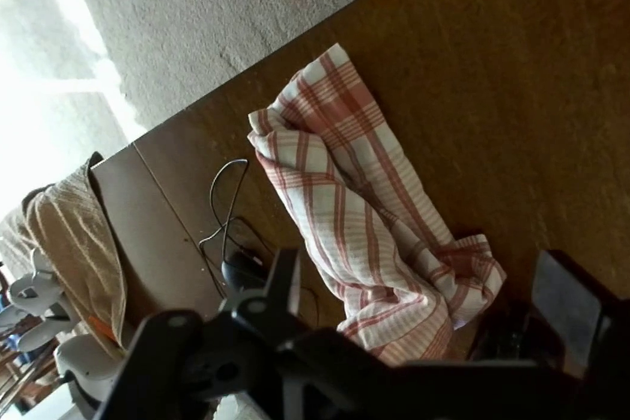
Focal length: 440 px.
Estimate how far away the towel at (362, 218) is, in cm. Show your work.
Actual size ≈ 26.4 cm
Edge pixels: (274, 102), (450, 334)
Size in pixels = sqrt((450 - 274)^2 + (334 - 102)^2) = 291 px
Depth = focal length * actual size / size in pixels = 440 * 26.4 / 291 = 39.9 cm
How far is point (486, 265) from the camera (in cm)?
37.4
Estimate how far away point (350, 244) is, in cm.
36.9
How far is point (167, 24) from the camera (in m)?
1.505
